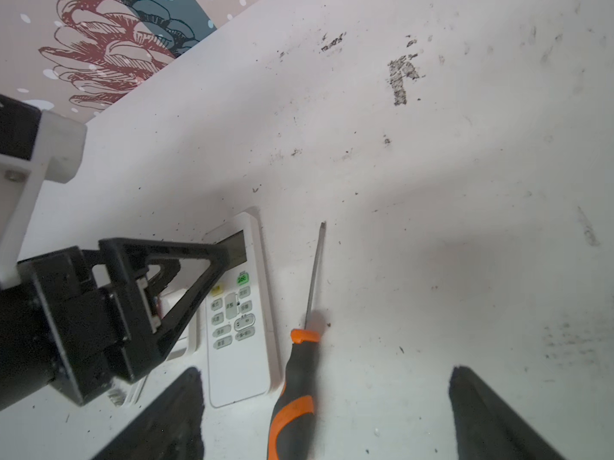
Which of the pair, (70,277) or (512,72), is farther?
(512,72)

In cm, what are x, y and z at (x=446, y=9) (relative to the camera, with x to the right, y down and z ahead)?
(11.5, -17.1, 22.3)

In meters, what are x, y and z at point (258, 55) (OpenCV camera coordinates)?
(-0.055, -0.191, 0.333)

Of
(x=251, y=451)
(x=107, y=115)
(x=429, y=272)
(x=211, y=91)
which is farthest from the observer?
(x=107, y=115)

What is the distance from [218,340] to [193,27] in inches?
16.89

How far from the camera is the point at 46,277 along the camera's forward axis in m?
0.142

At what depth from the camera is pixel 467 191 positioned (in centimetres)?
17.8

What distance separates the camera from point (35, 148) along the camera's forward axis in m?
0.158

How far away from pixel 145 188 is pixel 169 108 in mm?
110

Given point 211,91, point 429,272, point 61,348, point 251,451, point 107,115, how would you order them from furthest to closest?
point 107,115 > point 211,91 > point 251,451 > point 429,272 > point 61,348

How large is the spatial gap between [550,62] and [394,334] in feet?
0.633

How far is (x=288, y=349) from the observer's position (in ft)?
0.695

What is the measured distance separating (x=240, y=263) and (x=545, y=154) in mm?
219

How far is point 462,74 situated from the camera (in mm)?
201

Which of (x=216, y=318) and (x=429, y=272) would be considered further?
(x=216, y=318)

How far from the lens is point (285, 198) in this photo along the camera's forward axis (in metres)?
0.252

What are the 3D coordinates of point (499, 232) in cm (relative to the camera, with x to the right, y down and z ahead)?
(11.4, 0.1, 16.3)

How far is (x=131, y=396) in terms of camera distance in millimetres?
271

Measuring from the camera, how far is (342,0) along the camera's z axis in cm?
28.9

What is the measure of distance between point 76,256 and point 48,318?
3.1 centimetres

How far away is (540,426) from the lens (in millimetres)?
134

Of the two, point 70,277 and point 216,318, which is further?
point 216,318

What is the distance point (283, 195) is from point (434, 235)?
13.0cm
